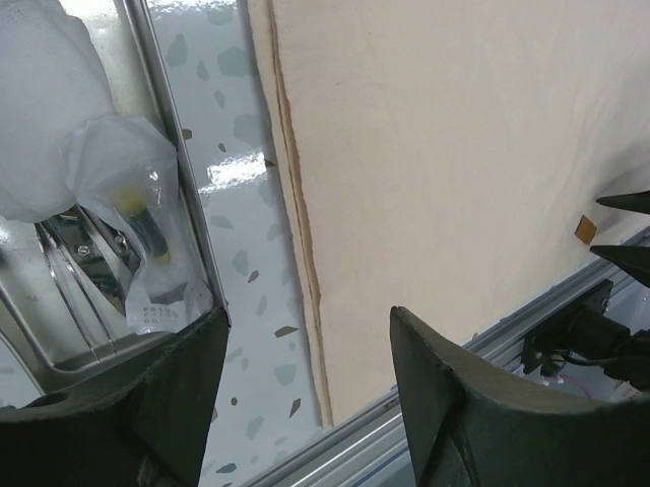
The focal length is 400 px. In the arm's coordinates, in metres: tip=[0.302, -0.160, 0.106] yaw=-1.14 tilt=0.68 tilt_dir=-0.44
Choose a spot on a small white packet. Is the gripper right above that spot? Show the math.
Small white packet: pixel (123, 169)
Going straight down, the gripper lands at: (226, 230)
Error right in the image ≈ -0.047 m
Error up in the image ≈ 0.044 m
Image right, in the arm's axes = (cos(yaw), sin(yaw)) = (cos(-1.14), sin(-1.14)) = (0.418, -0.909)
Image up, in the arm's axes = (-sin(yaw), cos(yaw)) = (0.909, 0.418)
Move = error right × image right + error up × image up = -0.047 × (0.418, -0.909) + 0.044 × (0.909, 0.418) = (0.020, 0.061) m
Target = tip + move = (0.302, -0.160) + (0.020, 0.061) = (0.322, -0.099) m
Length of the move = √(0.020² + 0.061²) = 0.064 m
Lined up (within 0.02 m)? 0.064 ≥ 0.02, so no
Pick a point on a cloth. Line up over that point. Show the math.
Cloth: pixel (457, 131)
Going straight down, the gripper lands at: (226, 230)
Error right in the image ≈ 0.176 m
Error up in the image ≈ 0.043 m
Image right, in the arm's axes = (cos(yaw), sin(yaw)) = (cos(-1.14), sin(-1.14)) = (0.418, -0.909)
Image up, in the arm's axes = (-sin(yaw), cos(yaw)) = (0.909, 0.418)
Move = error right × image right + error up × image up = 0.176 × (0.418, -0.909) + 0.043 × (0.909, 0.418) = (0.113, -0.142) m
Target = tip + move = (0.302, -0.160) + (0.113, -0.142) = (0.415, -0.302) m
Length of the move = √(0.113² + (-0.142)²) = 0.181 m
Lined up to begin with (within 0.02 m)? 0.181 ≥ 0.02, so no
